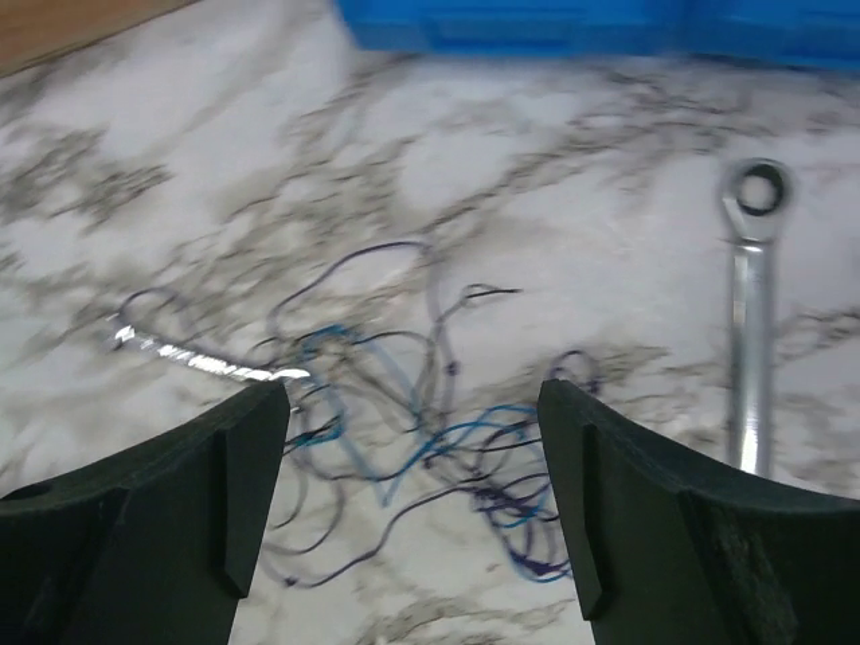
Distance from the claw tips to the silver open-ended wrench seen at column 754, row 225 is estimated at 21.3 cm.
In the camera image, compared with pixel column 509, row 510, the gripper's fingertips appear higher.
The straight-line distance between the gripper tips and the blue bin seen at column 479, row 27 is 18.7 cm.
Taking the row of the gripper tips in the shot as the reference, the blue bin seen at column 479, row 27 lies above it.
